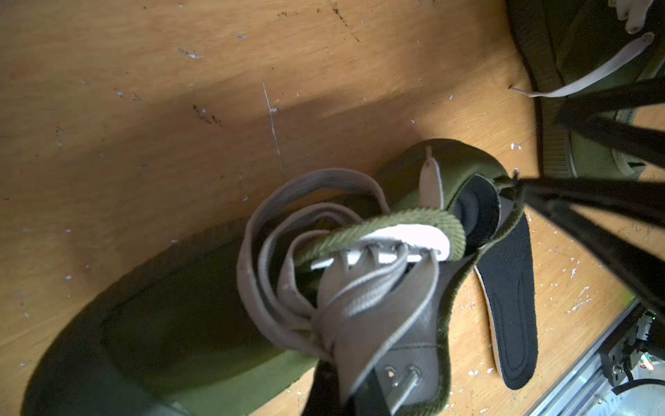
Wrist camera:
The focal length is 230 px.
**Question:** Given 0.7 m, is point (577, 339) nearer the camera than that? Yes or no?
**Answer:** yes

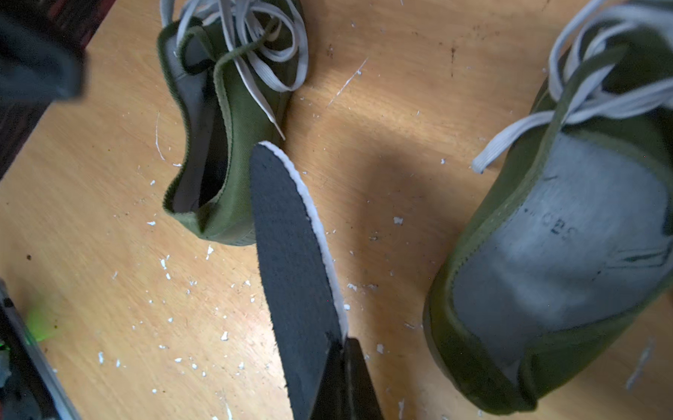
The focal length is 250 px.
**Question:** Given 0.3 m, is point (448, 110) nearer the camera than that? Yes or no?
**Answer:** yes

